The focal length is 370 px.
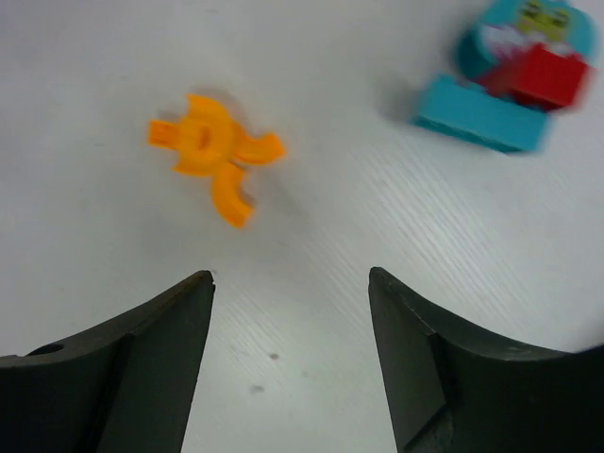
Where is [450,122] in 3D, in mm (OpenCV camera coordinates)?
(73, -53, 185)

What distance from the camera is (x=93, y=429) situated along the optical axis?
0.066 m

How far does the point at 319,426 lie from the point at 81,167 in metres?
0.237

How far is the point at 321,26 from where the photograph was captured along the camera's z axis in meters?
0.223

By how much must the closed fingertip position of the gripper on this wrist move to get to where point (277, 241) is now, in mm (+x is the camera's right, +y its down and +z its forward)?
(-12, -12, 93)

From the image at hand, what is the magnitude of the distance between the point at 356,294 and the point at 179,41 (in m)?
0.194

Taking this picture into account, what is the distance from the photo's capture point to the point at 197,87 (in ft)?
0.753

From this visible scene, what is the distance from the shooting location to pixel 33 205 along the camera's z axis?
0.244 meters

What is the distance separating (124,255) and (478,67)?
0.802 ft

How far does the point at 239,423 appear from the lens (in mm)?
262

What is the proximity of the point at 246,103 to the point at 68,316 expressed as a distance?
7.45 inches

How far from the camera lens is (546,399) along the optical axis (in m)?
0.046

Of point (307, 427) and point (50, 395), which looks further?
point (307, 427)

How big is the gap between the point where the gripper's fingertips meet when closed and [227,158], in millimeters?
102

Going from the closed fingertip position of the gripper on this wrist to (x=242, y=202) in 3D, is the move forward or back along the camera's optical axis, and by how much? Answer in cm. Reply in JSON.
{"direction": "forward", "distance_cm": 8.4}

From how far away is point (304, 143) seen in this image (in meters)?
0.233

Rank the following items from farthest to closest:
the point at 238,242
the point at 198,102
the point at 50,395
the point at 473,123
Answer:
1. the point at 238,242
2. the point at 198,102
3. the point at 473,123
4. the point at 50,395

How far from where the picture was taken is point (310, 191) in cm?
23.7

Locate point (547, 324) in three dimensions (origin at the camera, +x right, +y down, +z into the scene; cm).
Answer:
(16.2, 6.3, 24.5)

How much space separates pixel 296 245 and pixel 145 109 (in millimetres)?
128

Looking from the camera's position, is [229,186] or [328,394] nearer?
[229,186]

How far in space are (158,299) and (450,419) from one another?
0.274ft

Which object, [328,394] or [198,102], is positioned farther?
[328,394]

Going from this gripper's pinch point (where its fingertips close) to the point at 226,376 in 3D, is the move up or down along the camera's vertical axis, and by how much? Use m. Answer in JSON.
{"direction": "down", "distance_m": 0.082}

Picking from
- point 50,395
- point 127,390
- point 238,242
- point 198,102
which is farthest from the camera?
point 238,242

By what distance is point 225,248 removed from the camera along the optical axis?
244mm

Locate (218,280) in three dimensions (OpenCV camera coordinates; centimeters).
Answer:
(-5.7, 3.4, 24.7)
